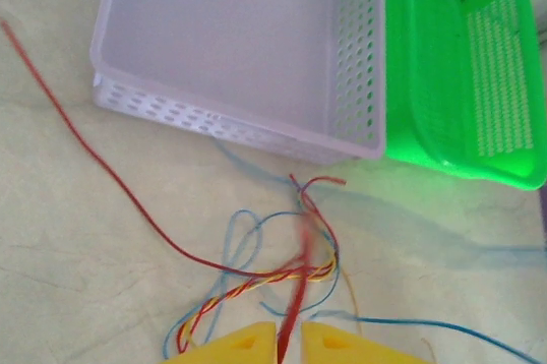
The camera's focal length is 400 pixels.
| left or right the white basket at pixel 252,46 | Left |
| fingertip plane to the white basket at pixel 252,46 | 0.37 m |
